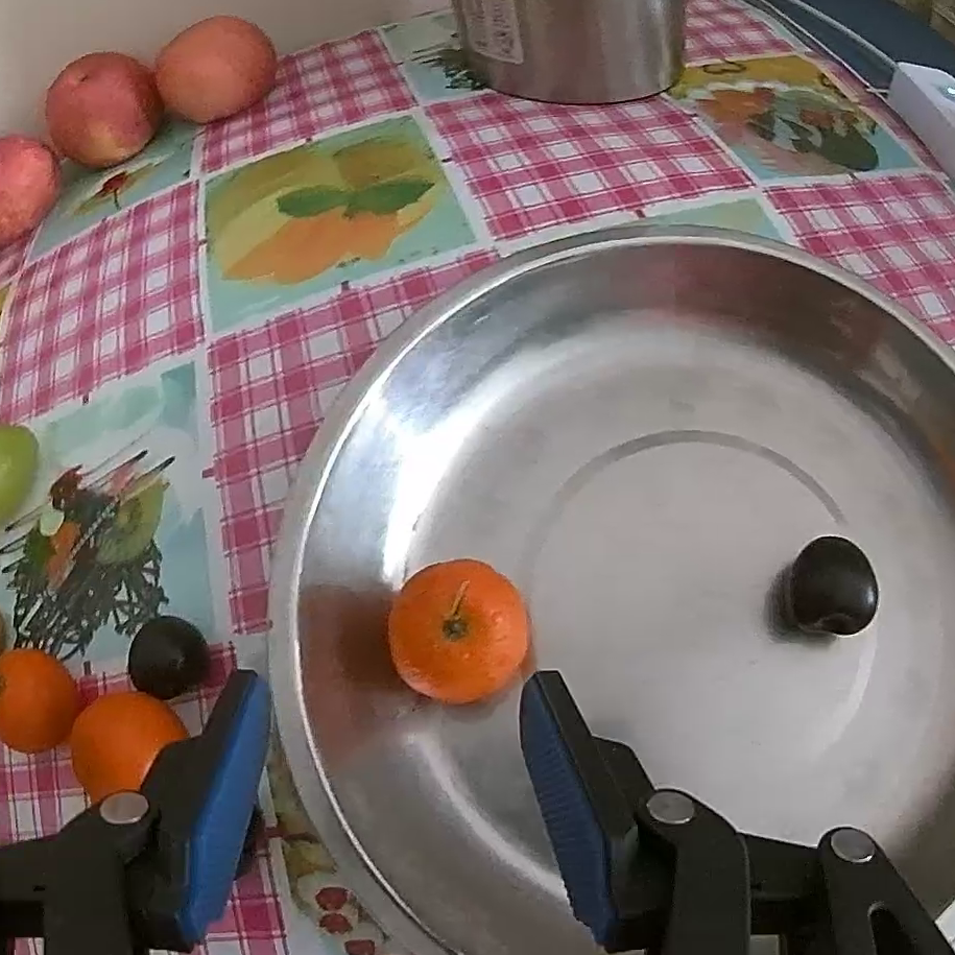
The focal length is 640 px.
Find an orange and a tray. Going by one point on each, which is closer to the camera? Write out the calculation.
Orange: at (457, 627), depth ≈ 15.7 cm
Tray: at (631, 415), depth ≈ 19.6 cm
Comparison: 15.7 < 19.6
Answer: orange
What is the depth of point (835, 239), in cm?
20.1
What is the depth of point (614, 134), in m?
0.248
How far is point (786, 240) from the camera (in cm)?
20.6
